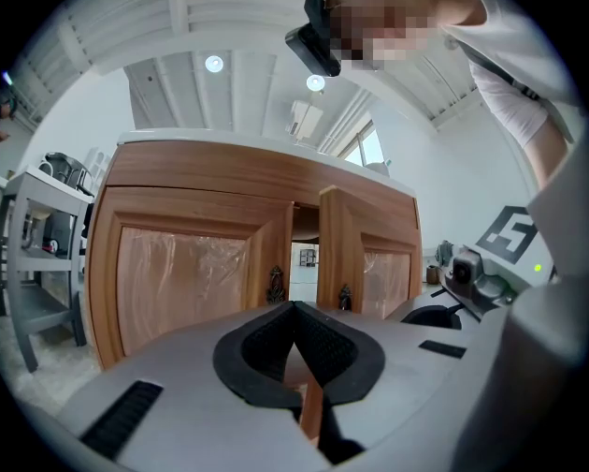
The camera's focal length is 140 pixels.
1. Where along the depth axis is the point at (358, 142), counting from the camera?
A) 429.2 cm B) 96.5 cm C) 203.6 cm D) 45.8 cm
A
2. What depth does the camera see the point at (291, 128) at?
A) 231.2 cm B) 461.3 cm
B
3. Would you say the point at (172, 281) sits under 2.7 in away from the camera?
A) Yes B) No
B
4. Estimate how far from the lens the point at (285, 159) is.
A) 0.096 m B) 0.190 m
B
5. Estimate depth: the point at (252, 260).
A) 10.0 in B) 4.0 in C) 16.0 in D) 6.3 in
D
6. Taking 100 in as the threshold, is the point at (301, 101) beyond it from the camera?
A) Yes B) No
A
